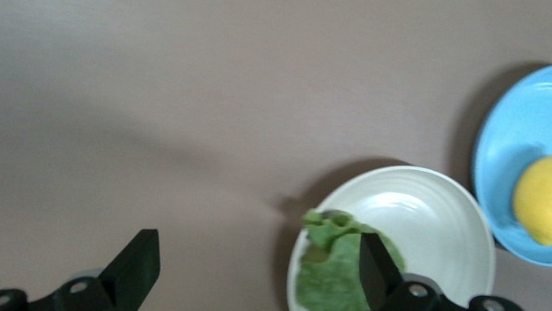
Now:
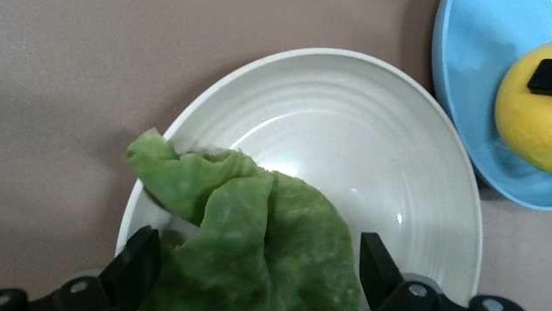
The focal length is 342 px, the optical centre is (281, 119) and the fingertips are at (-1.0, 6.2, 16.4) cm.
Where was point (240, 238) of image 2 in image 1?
[347, 261]
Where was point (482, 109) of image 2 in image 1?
[505, 191]
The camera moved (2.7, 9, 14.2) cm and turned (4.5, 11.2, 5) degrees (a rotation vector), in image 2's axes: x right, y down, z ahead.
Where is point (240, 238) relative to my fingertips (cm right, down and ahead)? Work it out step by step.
Match in image 1: (347, 261)
Lens distortion: small
Corrected for the turn = (347, 261) rotated by (-4.5, -11.2, -5) degrees = (294, 287)
Parallax in x = 294 - 240 = 54 px
Pixels from centre = 294 - 281 = 13 px
Depth = (focal length * move right - pixels from centre * move ahead) / parallax = (342 * 2.7 - 13 * 14.2) / 54 = (923.4 - 184.6) / 54 = 738.8 / 54 = 13.7 cm
Right of the camera = (x - centre x) * depth / focal length = (240 - 281) * 13.7 / 342 = -1.6 cm
Down from the camera = (y - centre y) * depth / focal length = (238 - 119) * 13.7 / 342 = 4.8 cm
Offset = (right, down, depth) - fingertips = (-1.6, 4.8, 13.7) - (-1.0, 6.2, 16.4) = (-0.6, -1.4, -2.7) cm
Between the fingers? maybe
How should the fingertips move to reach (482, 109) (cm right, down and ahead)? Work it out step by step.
Match in image 1: (505, 191)
Lens distortion: small
Corrected for the turn = (505, 191) rotated by (-4.5, -11.2, -5) degrees = (428, 195)
Parallax in y = 195 - 109 = 86 px
Pixels from centre = 195 - 119 = 76 px
Depth = (focal length * move down - pixels from centre * move ahead) / parallax = (342 * 9 - 76 * 14.2) / 86 = (3078 - 1079.2) / 86 = 1998.8 / 86 = 23.2 cm
Right of the camera = (x - centre x) * depth / focal length = (482 - 281) * 23.2 / 342 = 13.6 cm
Down from the camera = (y - centre y) * depth / focal length = (109 - 119) * 23.2 / 342 = -0.7 cm
Offset = (right, down, depth) - fingertips = (13.6, -0.7, 23.2) - (-1.0, 6.2, 16.4) = (14.6, -6.9, 6.8) cm
Between the fingers? no
